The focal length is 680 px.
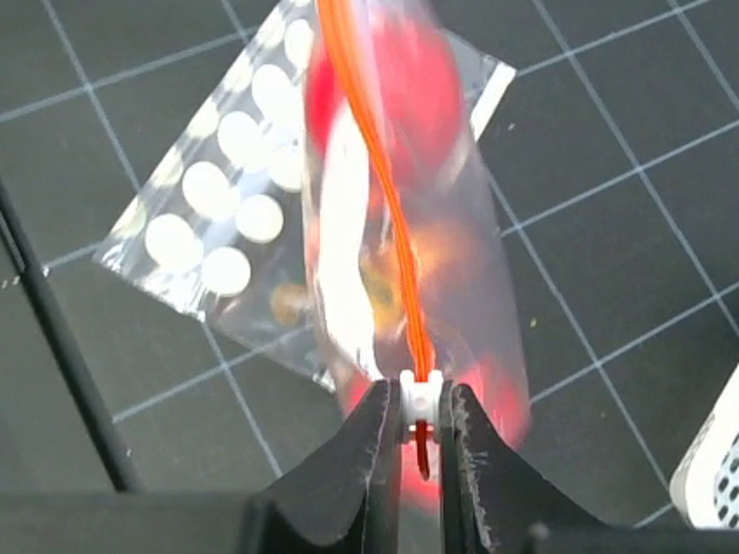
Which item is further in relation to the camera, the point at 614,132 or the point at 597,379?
the point at 614,132

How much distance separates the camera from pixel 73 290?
0.432 m

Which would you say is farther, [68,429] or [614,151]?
[614,151]

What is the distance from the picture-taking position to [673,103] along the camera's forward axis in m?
0.508

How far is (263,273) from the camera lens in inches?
17.51

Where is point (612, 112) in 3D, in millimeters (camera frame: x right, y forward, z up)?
(182, 501, 124)

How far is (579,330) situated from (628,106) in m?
0.181

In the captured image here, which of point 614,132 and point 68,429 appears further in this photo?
point 614,132

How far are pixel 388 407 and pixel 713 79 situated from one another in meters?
0.511

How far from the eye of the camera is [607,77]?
0.509m

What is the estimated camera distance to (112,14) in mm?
486

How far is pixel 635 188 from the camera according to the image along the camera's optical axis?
0.485 metres

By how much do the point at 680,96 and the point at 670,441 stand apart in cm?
26.4

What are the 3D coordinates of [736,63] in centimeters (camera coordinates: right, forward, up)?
(29.2, 52.3, 17.1)

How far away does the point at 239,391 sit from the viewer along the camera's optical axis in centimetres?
42.3

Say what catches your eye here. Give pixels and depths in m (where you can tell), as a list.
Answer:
- white slider [419, 396]: 0.139 m
- red-orange zipper [362, 122]

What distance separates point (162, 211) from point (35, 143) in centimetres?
9.2

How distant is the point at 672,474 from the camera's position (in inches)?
16.83
